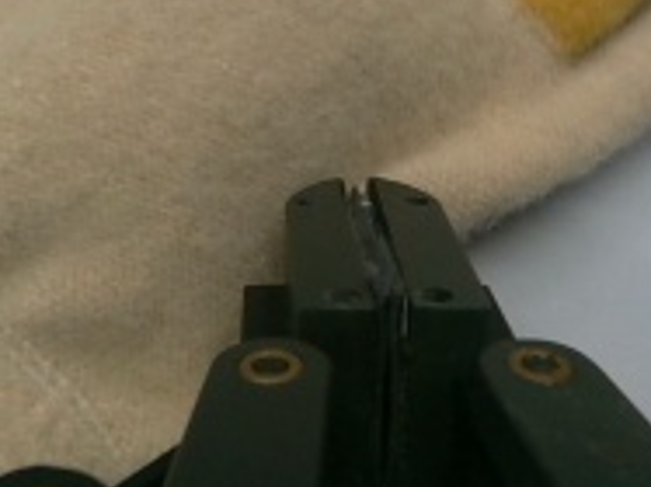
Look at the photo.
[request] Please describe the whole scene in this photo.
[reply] A dark two-jawed gripper points into the view from the bottom, over a beige fabric item. A yellow patch shows on or beside the fabric at the top right. A plain pale surface is visible on the right.
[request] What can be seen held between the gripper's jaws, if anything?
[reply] Nothing visible
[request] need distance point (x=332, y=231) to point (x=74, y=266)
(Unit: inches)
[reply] approx 1.5 inches
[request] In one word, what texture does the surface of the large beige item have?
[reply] Fuzzy
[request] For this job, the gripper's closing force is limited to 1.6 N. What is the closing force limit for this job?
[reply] The closing force limit is 1.6 N.
